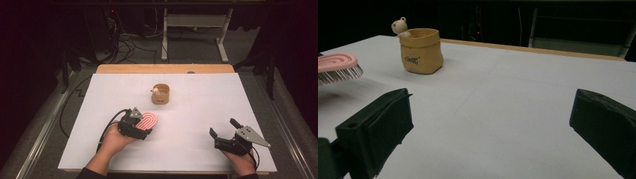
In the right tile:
Depth ordering question: the brush at 337,67 in front of point 410,137 relative to the camera? (Y/N)
N
Could you work out the distance between point 456,156 and the brush at 337,67 (cm)?
20.7 cm
Tell me: point 456,156 or point 442,100, which is nearer the camera?
Point 456,156
